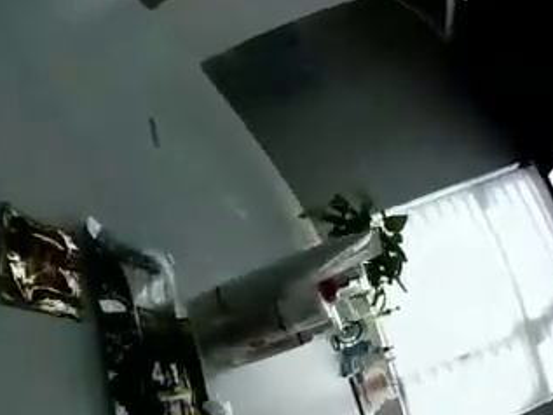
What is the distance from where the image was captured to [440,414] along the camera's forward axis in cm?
211.7

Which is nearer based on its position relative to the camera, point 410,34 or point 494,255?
point 494,255

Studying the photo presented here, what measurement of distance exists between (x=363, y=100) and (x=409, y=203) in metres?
0.957

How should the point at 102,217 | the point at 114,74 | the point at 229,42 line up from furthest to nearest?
1. the point at 229,42
2. the point at 114,74
3. the point at 102,217

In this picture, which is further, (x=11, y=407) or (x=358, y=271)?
(x=358, y=271)

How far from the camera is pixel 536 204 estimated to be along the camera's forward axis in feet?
8.003

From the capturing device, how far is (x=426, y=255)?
2531 millimetres

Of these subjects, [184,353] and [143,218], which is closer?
[184,353]

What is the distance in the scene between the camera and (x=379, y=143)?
2.834m

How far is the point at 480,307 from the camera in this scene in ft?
7.556

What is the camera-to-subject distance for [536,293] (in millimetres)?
2224

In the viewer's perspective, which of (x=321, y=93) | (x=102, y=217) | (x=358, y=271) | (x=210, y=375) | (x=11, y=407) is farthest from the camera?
(x=321, y=93)

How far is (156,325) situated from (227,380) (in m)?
0.123

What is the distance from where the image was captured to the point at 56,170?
0.785 ft

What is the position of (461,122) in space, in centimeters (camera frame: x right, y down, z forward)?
(151.9, -79.1, 276.1)

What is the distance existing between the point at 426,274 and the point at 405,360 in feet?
2.050

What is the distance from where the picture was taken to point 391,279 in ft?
3.994

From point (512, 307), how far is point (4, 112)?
288.5cm

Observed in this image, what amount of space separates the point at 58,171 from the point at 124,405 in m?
0.175

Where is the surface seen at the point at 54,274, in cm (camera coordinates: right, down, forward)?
(-13.0, 3.3, 18.7)

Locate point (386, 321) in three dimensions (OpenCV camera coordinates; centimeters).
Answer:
(79.0, 76.4, 243.4)

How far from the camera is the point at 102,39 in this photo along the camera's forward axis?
44.2cm

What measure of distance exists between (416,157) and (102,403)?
287.8 cm
